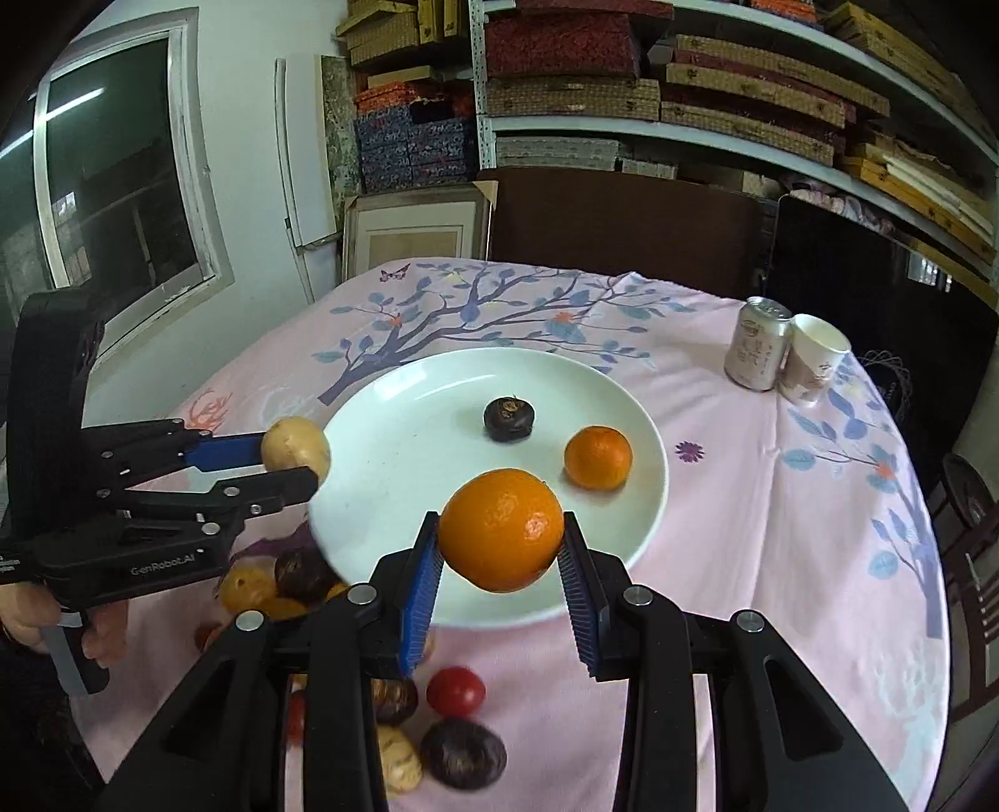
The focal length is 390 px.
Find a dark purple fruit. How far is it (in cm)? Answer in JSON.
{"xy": [507, 418], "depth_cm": 29.8}
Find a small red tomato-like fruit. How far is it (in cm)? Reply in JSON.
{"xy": [456, 692], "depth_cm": 15.6}
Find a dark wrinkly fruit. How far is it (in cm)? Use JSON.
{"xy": [462, 754], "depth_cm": 13.0}
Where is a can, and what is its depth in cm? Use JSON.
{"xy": [761, 336], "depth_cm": 31.8}
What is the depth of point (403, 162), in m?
1.21
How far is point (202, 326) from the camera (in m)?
0.98
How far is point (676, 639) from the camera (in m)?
0.06
